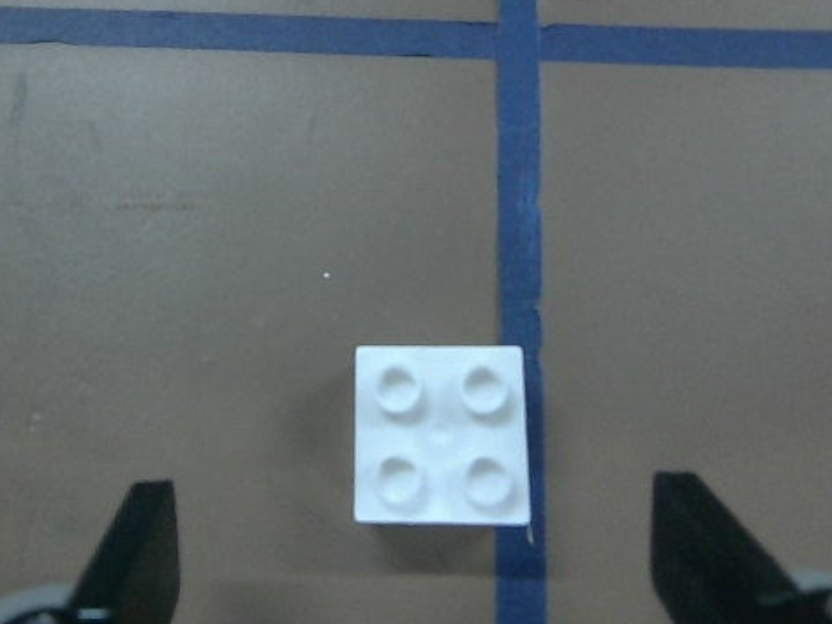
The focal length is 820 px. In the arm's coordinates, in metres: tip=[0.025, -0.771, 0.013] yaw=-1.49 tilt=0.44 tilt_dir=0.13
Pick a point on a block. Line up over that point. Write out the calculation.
Block: at (441, 448)
Spot straight below the gripper: (411, 507)
Offset right in the image ≈ 0.006 m
Offset up in the image ≈ 0.011 m
Image right, in the arm's axes = (cos(yaw), sin(yaw)) = (cos(-1.49), sin(-1.49)) = (0.081, -0.997)
Image up, in the arm's axes = (-sin(yaw), cos(yaw)) = (0.997, 0.081)
Move = offset right × image right + offset up × image up = 0.006 × (0.081, -0.997) + 0.011 × (0.997, 0.081) = (0.011, -0.005) m
Goal = tip + move = (0.025, -0.771) + (0.011, -0.005) = (0.036, -0.776) m
Length of the move = √(0.011² + (-0.005)²) = 0.012 m
Lined up to begin with (within 0.02 m)? 0.012 < 0.02, so yes
